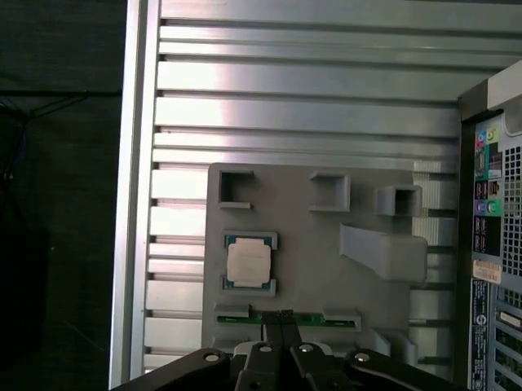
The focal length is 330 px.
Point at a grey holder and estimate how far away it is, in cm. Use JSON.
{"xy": [397, 257], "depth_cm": 20.1}
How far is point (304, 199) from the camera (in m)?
0.34
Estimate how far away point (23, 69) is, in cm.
122.0
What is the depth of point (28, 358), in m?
1.18
